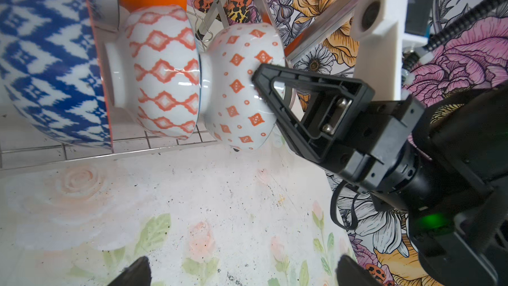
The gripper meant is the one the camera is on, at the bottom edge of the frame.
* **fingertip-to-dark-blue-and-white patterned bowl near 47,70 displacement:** left 4 inches, up 3 inches, forward 2 inches
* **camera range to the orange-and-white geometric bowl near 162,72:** 6 inches
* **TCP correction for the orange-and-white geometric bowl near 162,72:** left 2 inches, up 3 inches
